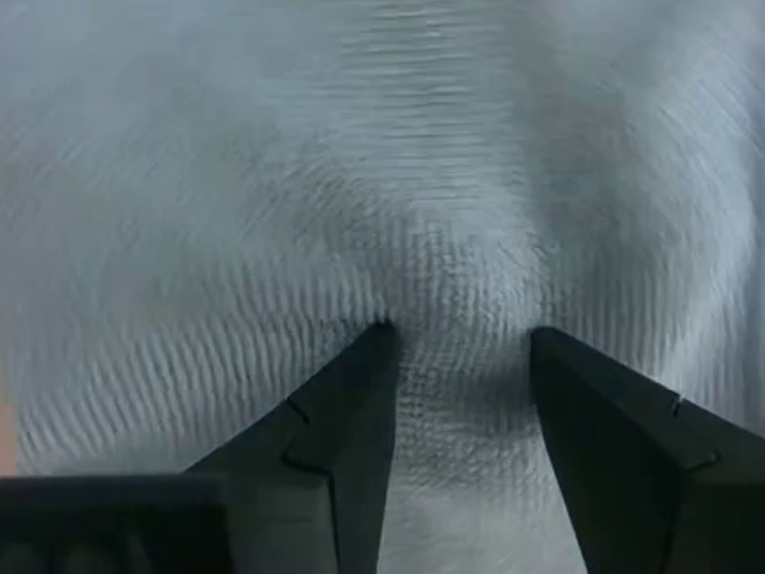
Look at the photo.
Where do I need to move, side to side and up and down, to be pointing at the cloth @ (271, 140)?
You'd go 37 millimeters left and 40 millimeters up.

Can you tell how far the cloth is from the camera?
I'd say 97 millimeters.

